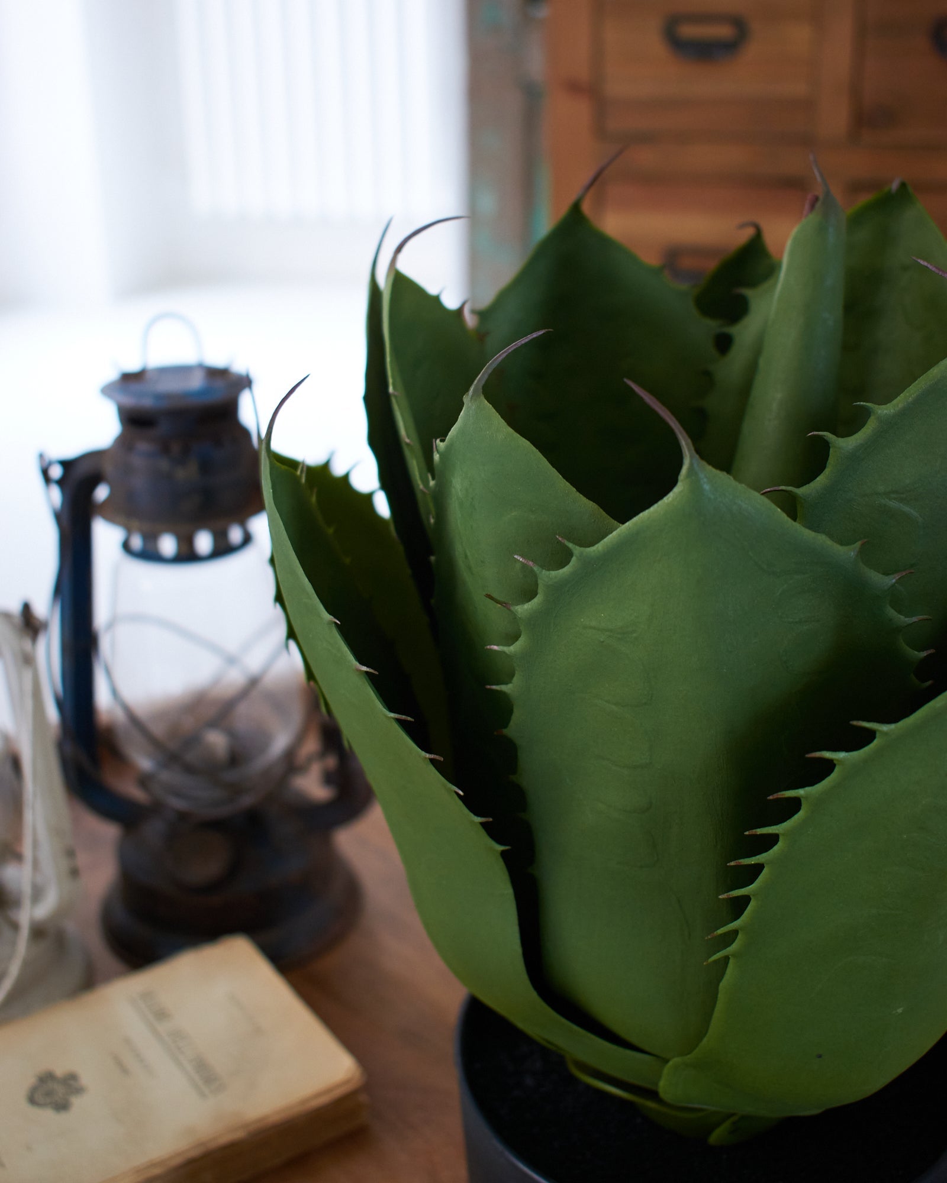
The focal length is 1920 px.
The distance of the lantern base at (229,885) from the metal drawer pull at (705,35) is about 1052 millimeters.
End to end, the lantern base at (229,885) spans about 106 millimeters.
The longest visible dimension of the metal drawer pull at (705,35) is 72 millimeters.
Measured from the camera, the farther of the thick green leaf at (427,811) and the metal drawer pull at (705,35) is the metal drawer pull.
